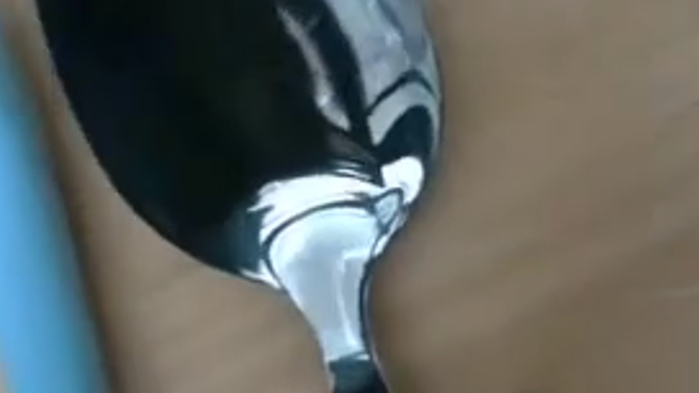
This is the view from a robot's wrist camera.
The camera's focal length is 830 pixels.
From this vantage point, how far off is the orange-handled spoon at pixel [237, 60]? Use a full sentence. In this image, the depth of the orange-handled spoon at pixel [237, 60] is roughly 8.9 centimeters.
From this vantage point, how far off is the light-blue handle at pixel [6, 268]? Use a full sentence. In this image, the depth of the light-blue handle at pixel [6, 268] is roughly 9.5 centimeters.
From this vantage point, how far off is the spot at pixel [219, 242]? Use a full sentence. In this image, the depth of the spot at pixel [219, 242] is roughly 9.3 centimeters.
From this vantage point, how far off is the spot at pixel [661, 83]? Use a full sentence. In this image, the depth of the spot at pixel [661, 83] is roughly 8.4 centimeters.
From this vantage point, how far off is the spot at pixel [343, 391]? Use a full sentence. In this image, the depth of the spot at pixel [343, 391] is roughly 9.1 centimeters.
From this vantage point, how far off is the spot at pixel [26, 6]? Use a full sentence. In this image, the depth of the spot at pixel [26, 6] is roughly 9.8 centimeters.
